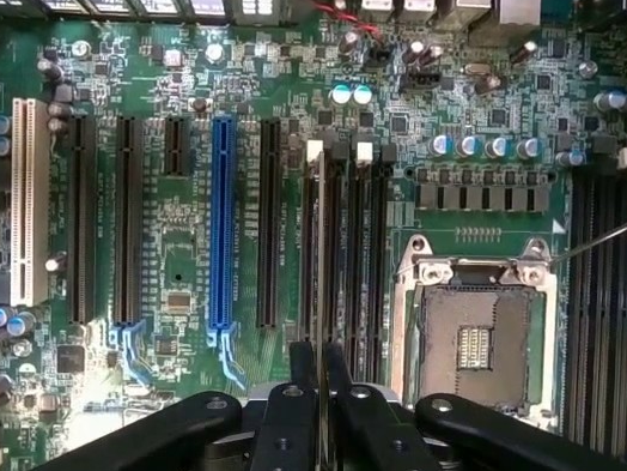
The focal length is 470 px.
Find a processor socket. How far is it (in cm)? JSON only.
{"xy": [473, 328], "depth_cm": 21.5}
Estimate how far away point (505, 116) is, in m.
0.21
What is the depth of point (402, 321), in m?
0.21
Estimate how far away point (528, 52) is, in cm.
20.4
